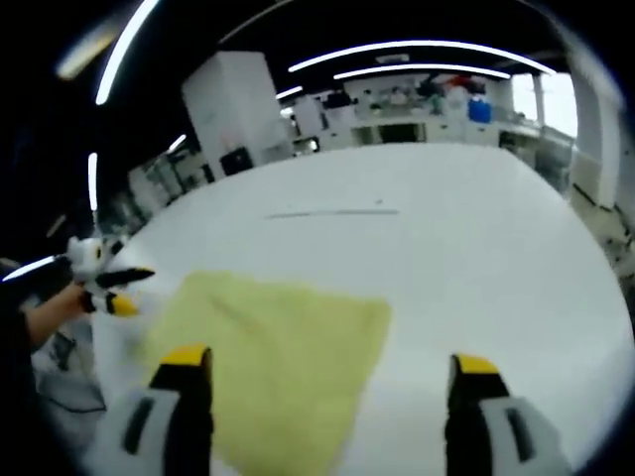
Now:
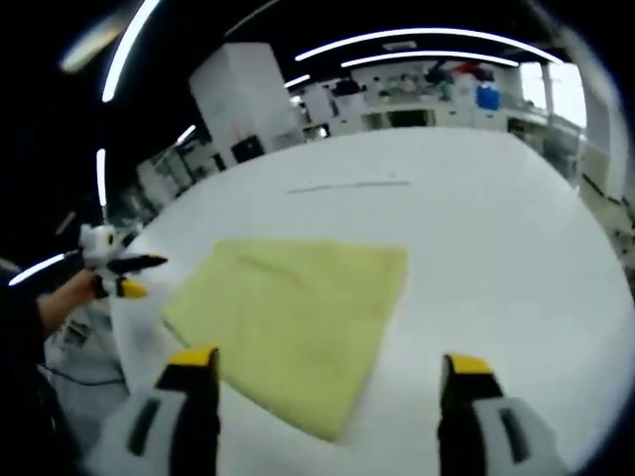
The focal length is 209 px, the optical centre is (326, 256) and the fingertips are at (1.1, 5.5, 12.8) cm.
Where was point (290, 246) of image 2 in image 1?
[263, 290]
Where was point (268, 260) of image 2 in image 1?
[241, 305]
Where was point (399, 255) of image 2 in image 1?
[381, 309]
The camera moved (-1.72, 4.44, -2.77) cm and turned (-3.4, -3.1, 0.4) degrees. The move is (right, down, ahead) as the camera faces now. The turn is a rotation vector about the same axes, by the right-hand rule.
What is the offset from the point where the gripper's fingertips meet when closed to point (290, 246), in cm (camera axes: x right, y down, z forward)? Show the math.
In image 1: (263, 290)
Lens distortion: small
Corrected for the turn = (263, 290) rotated by (3.4, 3.1, -0.4) degrees = (276, 277)
Shift in y = 277 - 246 = 31 px
Pixels from centre = 277 - 256 = 21 px
Depth = (focal length · move down - pixels from centre · move ahead) / shift = (209 · 4.44 - 21 · (-2.77)) / 31 = (927.96 - (-58.17)) / 31 = 986.13 / 31 = 31.8 cm
Right of the camera = (x - centre x) · depth / focal length = (290 - 326) · 31.8 / 209 = -5.5 cm
Down from the camera = (y - centre y) · depth / focal length = (246 - 256) · 31.8 / 209 = -1.5 cm
From the fingertips = (right, down, depth) - fingertips = (-5.5, -1.5, 31.8) - (1.1, 5.5, 12.8) = (-6.6, -7.0, 19.0) cm
Would the fingertips close on that exact spot? no
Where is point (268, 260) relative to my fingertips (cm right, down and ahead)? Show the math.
In image 1: (241, 305)
Lens distortion: too large to triangulate
Depth by eye ≈ 30.3 cm
Right of the camera ≈ -8.6 cm
Down from the camera ≈ 0.5 cm
From the fingertips = (right, down, depth) - fingertips = (-8.6, 0.5, 30.3) - (1.1, 5.5, 12.8) = (-9.7, -5.0, 17.5) cm
Would the fingertips close on that exact spot? no
